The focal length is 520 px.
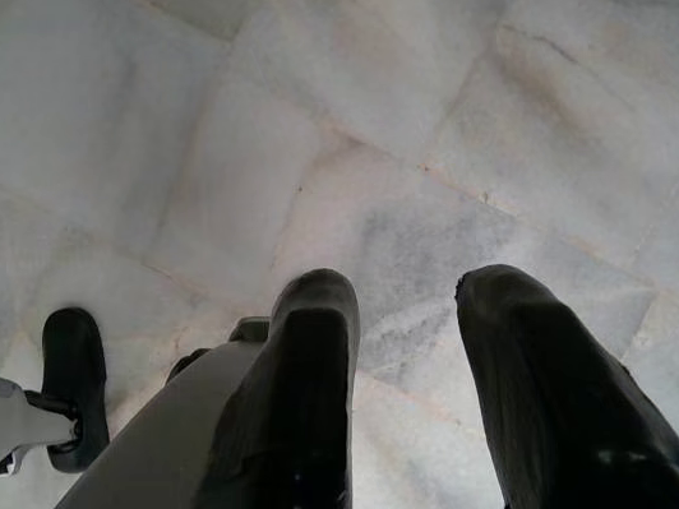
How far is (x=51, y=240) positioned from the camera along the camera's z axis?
26.13 inches

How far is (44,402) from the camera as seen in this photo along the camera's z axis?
0.53 m

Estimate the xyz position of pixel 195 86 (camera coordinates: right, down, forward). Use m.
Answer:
(-0.183, -0.216, 0.654)

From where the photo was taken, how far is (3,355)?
67.1 cm

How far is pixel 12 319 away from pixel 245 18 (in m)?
0.49

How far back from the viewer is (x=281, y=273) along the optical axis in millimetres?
657

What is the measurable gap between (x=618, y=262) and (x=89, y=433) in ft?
2.24

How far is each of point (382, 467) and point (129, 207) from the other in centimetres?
46.1

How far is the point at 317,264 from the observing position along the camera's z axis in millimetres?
655

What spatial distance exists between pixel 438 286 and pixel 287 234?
20.1cm

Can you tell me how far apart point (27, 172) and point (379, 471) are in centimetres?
59.3

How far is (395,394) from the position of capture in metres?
0.66

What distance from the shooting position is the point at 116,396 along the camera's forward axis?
2.185 feet

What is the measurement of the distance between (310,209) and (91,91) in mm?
324

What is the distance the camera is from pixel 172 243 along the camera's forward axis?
0.66 meters

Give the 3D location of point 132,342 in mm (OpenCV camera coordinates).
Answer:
(-265, 113, 664)

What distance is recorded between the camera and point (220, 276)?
0.66 meters

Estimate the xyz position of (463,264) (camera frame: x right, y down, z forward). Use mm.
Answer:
(157, 12, 653)
